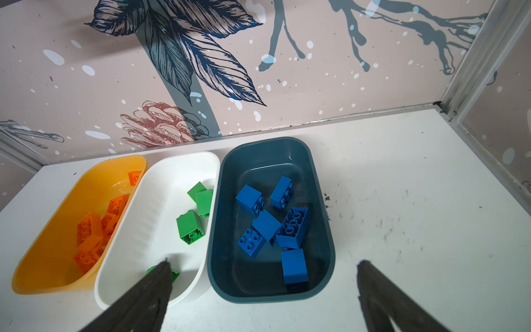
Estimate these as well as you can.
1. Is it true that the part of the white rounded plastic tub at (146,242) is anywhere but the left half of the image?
No.
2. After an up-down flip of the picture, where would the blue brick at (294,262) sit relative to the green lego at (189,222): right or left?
Right.
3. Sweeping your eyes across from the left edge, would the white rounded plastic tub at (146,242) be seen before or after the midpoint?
Before.
